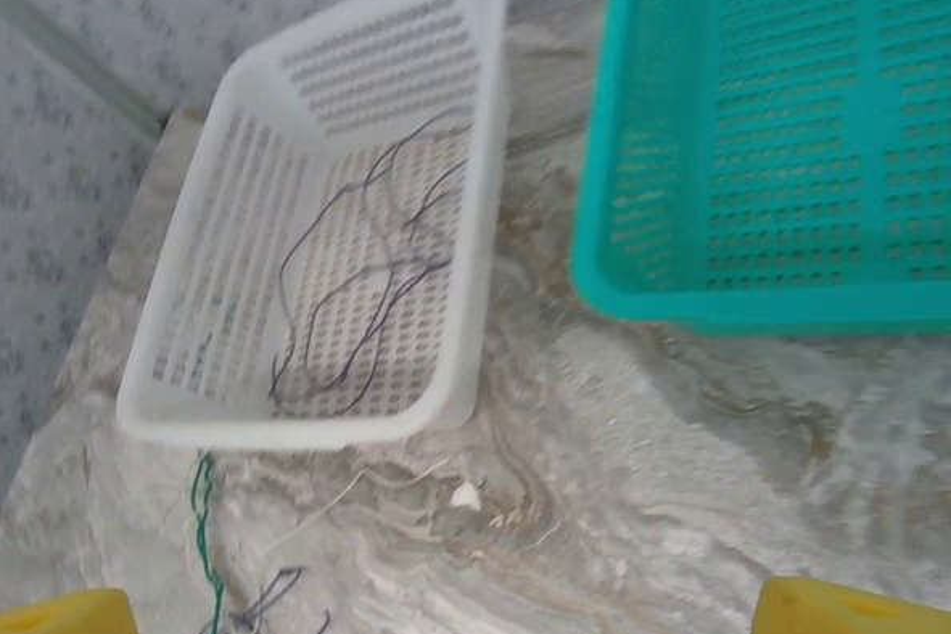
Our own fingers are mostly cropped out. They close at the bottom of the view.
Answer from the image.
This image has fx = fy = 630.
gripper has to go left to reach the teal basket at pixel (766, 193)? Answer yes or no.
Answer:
No.
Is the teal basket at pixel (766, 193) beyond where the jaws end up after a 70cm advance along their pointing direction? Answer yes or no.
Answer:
No.
